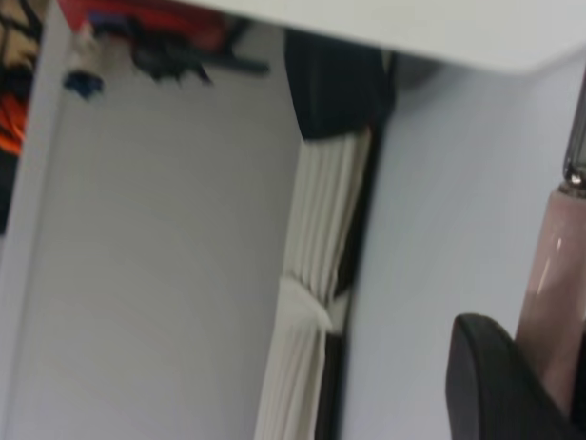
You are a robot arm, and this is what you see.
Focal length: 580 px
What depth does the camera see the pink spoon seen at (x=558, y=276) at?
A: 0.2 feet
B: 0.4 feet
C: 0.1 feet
B
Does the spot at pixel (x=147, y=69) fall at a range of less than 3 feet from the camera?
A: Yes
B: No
B
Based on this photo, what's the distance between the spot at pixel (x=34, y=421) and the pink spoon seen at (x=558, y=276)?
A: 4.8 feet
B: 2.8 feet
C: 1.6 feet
A
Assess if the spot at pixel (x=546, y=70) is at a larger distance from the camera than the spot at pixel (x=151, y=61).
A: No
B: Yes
A
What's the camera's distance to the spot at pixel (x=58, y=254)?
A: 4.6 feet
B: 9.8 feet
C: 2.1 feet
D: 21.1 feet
A
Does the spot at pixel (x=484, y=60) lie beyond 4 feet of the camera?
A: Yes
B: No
B
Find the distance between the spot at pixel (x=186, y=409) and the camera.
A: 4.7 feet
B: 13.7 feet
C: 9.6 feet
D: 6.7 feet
A
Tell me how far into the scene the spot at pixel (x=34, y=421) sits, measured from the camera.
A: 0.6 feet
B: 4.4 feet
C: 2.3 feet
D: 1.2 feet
B
